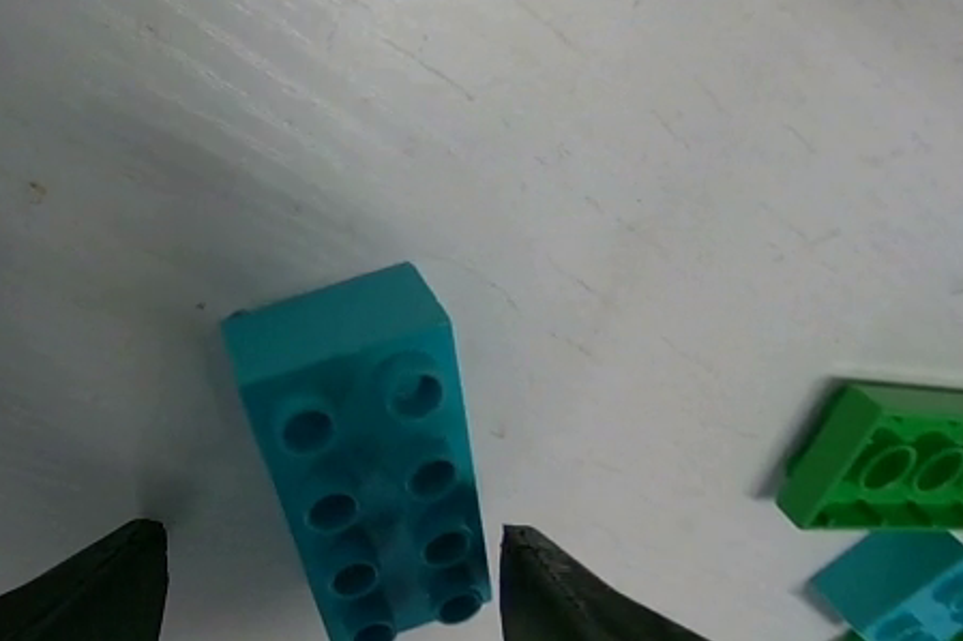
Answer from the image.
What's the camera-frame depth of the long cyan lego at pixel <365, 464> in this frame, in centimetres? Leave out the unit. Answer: 12.5
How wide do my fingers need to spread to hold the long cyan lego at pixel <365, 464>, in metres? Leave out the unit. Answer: 0.030
